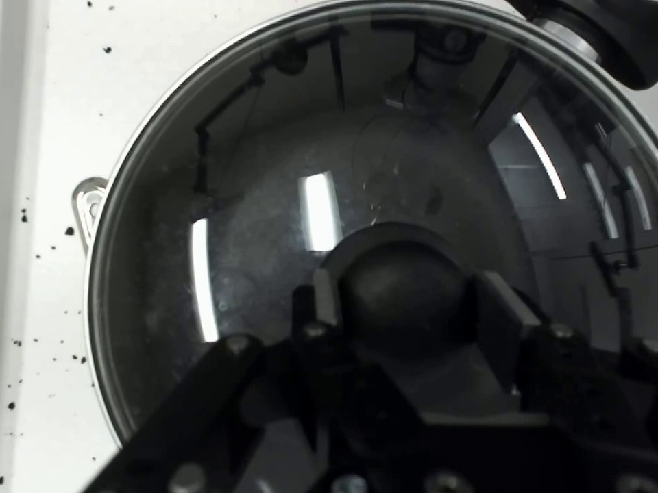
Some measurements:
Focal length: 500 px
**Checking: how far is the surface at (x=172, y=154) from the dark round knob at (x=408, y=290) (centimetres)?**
11.9

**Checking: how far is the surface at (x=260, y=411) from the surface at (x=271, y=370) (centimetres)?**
0.9

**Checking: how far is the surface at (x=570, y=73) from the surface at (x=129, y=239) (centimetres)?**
19.4

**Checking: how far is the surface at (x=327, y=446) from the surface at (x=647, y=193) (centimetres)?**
17.2

